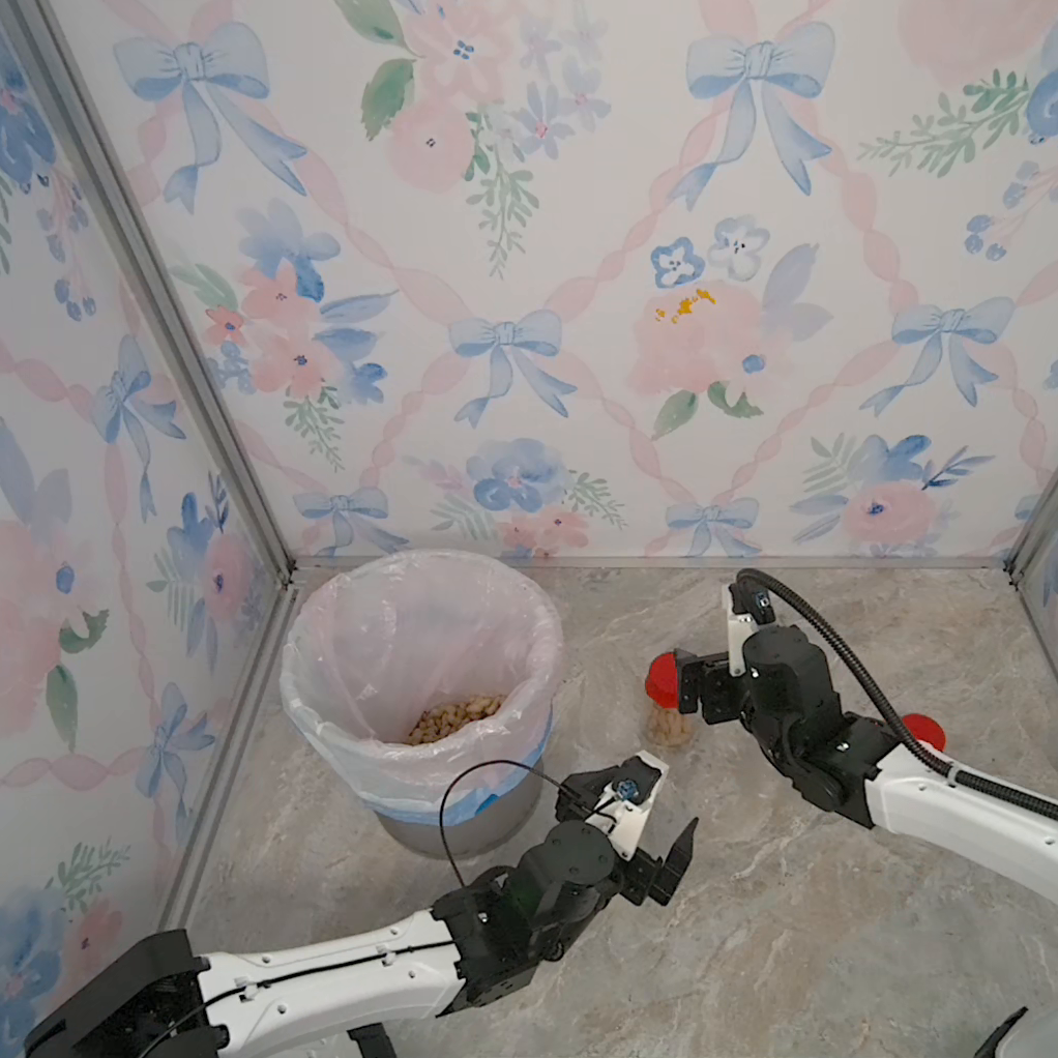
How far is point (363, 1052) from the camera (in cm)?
65.8
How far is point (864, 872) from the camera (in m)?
0.920
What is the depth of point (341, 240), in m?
0.889
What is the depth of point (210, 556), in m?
1.069
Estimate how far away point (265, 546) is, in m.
1.204
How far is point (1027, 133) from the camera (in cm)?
80.7
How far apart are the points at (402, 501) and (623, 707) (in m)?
0.467
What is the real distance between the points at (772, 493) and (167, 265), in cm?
83.9
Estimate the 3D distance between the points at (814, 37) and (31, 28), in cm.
72.7
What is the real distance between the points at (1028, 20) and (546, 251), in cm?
51.9
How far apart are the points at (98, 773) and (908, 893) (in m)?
0.916
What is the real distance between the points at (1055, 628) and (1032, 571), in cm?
10.5
